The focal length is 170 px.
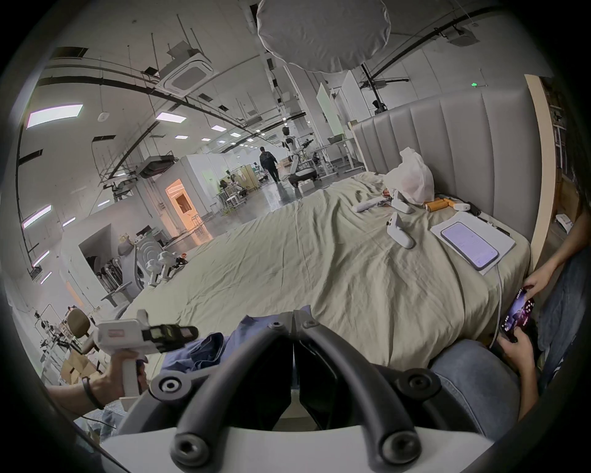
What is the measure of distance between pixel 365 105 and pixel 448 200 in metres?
2.460

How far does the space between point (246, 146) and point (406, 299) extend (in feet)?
27.127

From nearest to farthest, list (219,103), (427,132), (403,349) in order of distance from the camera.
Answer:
(403,349) < (427,132) < (219,103)

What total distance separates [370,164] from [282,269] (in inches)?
36.26

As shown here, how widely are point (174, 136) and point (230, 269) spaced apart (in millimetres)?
8590

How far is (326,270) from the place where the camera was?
453 millimetres

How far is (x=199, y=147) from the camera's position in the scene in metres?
6.564

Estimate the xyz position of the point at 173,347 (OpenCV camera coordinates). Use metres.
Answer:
(-0.241, 0.217, 0.244)

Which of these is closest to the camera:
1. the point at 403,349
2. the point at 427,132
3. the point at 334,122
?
the point at 403,349

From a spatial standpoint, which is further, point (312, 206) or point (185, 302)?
point (312, 206)

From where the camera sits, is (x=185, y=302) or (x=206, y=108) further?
(x=206, y=108)

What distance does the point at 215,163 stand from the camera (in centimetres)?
707.9

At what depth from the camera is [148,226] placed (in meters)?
5.792

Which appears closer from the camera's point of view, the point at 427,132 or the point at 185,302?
the point at 427,132

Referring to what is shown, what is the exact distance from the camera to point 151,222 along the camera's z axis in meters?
5.979

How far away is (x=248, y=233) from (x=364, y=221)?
0.683m

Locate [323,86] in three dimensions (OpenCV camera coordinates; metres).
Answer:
(0.611, -3.293, 2.863)

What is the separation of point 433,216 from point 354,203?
35.9 centimetres

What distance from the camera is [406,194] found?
20.02 inches

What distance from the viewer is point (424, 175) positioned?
44.0 centimetres

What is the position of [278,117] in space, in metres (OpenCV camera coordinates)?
(-0.760, -5.355, 6.665)

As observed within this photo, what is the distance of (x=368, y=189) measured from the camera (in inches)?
30.78

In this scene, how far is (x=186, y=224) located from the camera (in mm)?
6802
